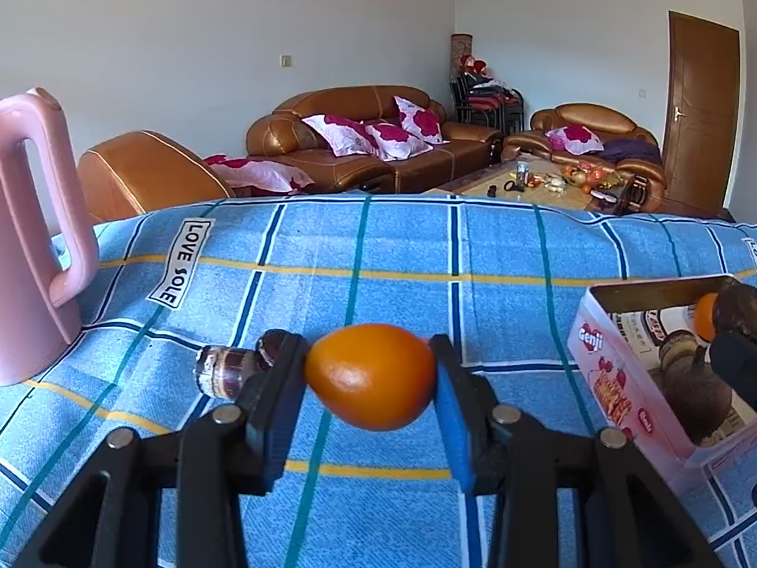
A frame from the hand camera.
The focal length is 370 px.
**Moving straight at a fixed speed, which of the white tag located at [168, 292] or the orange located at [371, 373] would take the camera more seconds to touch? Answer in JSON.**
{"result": "the white tag"}

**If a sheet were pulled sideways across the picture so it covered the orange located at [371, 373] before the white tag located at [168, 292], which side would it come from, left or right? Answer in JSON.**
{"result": "right"}

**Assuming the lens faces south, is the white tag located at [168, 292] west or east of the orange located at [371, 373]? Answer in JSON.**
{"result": "east"}

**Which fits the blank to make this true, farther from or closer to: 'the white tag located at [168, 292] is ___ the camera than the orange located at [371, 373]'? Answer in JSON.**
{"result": "farther from"}

